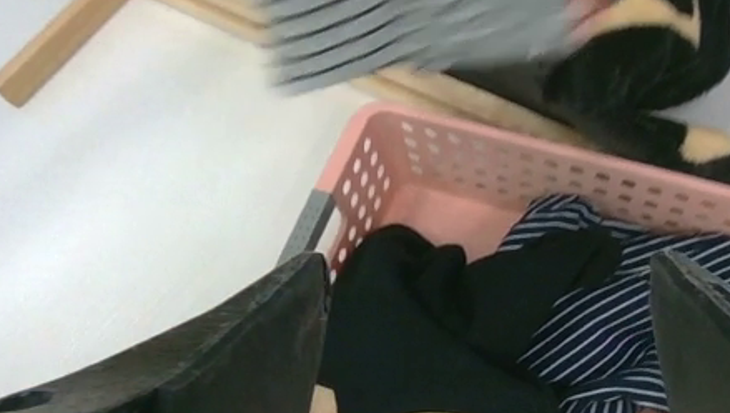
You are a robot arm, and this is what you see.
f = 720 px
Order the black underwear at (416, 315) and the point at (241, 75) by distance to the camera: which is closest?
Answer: black underwear at (416, 315)
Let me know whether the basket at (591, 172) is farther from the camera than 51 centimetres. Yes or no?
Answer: no
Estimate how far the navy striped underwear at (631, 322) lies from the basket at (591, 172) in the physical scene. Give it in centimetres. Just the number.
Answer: 8.9
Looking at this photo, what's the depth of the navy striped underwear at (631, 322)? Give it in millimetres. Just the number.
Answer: 346
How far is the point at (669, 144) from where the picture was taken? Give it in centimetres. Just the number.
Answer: 39.4
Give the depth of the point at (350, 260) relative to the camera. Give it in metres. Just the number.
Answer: 0.428
